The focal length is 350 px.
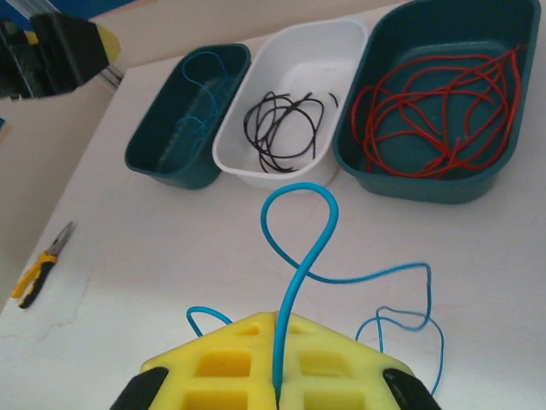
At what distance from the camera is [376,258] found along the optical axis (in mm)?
360

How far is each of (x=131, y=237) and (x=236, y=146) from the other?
0.226 meters

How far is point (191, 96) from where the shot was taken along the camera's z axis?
61.4 centimetres

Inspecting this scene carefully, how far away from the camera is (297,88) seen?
1.712ft

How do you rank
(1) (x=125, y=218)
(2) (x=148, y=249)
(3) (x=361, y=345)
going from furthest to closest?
(1) (x=125, y=218) → (2) (x=148, y=249) → (3) (x=361, y=345)

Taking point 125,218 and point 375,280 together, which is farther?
point 125,218

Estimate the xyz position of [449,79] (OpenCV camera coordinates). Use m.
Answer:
(0.211, -0.150, 0.412)

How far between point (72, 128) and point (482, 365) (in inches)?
33.55

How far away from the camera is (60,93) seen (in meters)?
0.302

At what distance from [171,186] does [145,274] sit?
0.136 meters

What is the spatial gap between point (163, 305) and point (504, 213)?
40.5cm

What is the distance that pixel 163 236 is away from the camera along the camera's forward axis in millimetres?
512

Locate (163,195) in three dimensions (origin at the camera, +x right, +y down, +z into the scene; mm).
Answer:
(-176, -15, 553)

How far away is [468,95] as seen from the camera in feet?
1.288

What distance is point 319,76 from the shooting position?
51.3 cm

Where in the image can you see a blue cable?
(294,226)

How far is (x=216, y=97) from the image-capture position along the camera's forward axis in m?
0.604
